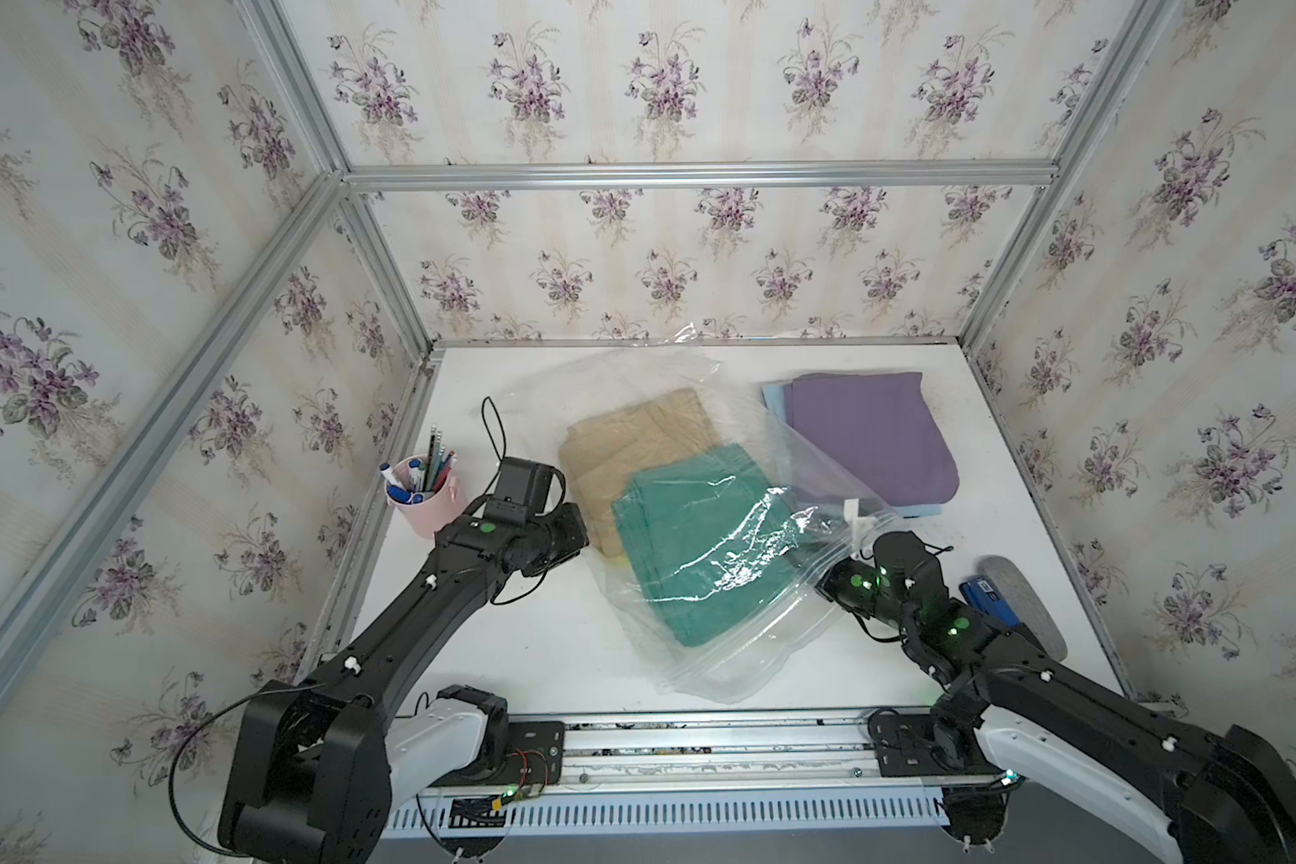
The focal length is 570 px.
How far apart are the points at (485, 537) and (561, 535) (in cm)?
16.5
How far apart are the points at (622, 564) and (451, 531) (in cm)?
32.7
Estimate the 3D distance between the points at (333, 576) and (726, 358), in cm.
81.8
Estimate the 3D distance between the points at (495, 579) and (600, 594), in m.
0.222
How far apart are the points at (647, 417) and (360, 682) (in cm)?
63.8
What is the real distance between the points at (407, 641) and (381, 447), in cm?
73.4
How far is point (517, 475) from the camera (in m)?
0.663
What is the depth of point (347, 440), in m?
1.002
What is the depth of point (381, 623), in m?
0.481
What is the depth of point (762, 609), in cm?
71.6
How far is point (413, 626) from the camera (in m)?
0.484
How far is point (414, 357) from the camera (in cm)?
124.5
